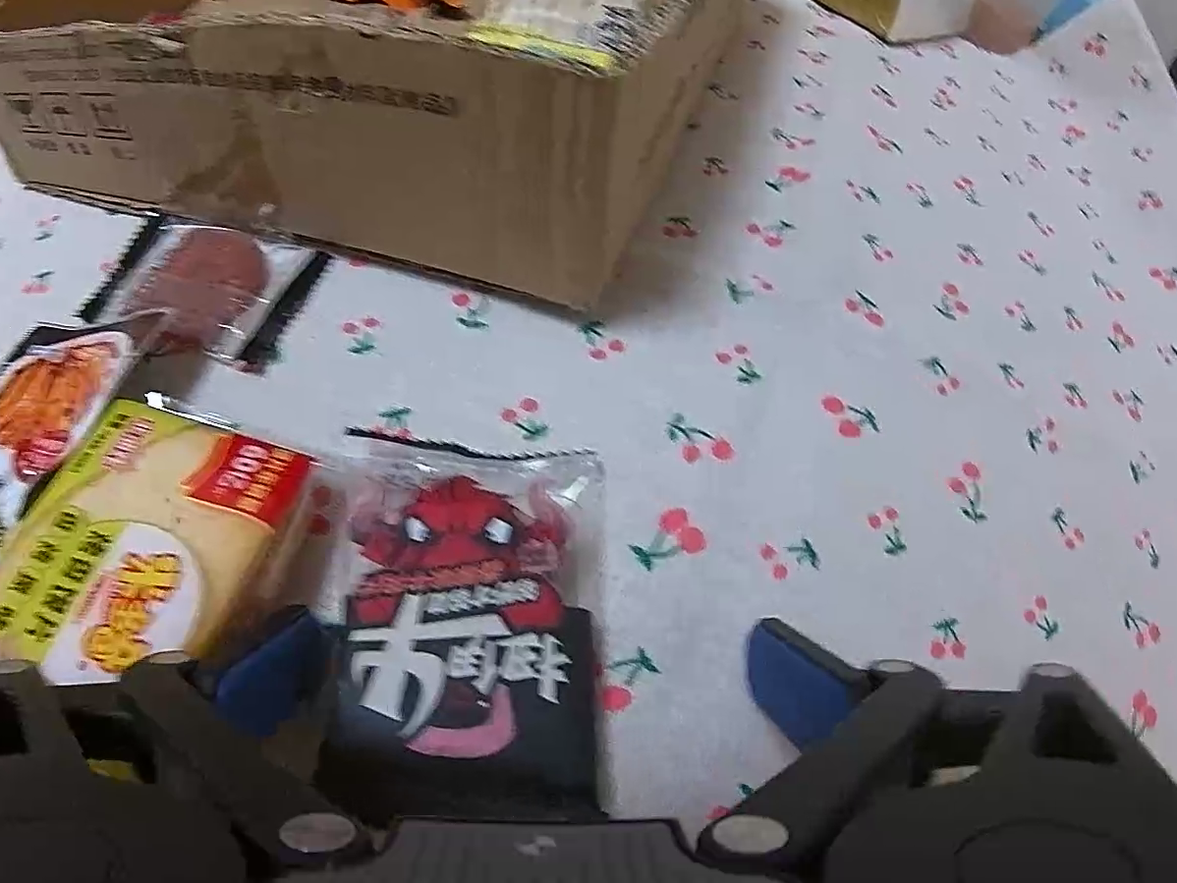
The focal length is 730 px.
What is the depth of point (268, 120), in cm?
17.2
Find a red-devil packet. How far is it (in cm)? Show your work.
Location: (465, 569)
Endpoints: (340, 629), (593, 632)
Size in pixels = √((593 - 340)² + (632 - 629)²) = 253 px
Real size ≈ 5.1 cm
Distance from the camera = focal length × real size / size in pixels = 730 × 5.1 / 253 = 14.7 cm
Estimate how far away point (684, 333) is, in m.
0.203
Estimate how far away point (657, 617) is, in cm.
16.1
